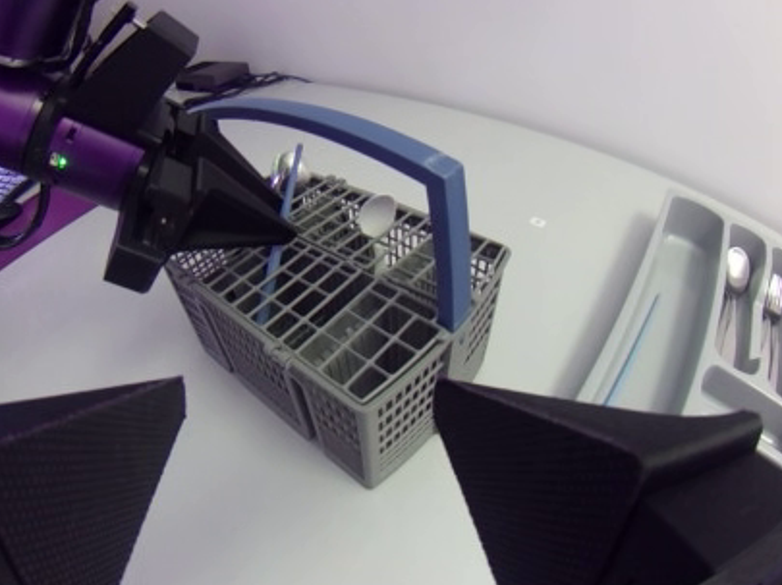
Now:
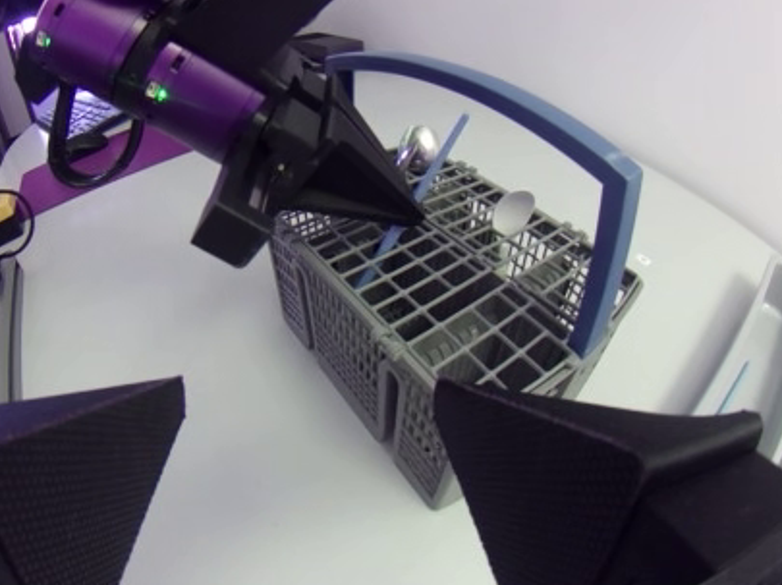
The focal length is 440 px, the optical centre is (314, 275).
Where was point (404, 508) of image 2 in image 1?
[347, 495]
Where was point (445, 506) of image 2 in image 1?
[378, 484]
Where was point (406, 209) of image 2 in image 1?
[280, 231]
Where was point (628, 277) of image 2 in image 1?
[493, 249]
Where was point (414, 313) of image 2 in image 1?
[297, 324]
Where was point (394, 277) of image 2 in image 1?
[278, 296]
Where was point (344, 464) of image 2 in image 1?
[282, 464]
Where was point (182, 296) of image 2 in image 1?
[114, 344]
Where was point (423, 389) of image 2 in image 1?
[319, 387]
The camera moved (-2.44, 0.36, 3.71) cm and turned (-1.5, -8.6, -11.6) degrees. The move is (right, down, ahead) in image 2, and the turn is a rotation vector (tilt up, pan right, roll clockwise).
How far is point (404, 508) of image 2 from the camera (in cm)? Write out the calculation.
Same point in image 1: (347, 495)
Lens distortion: too large to triangulate
Depth by eye ~ 24.0 cm
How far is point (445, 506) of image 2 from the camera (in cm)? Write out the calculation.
Same point in image 1: (378, 484)
Lens distortion: too large to triangulate
Depth by eye ~ 23.6 cm
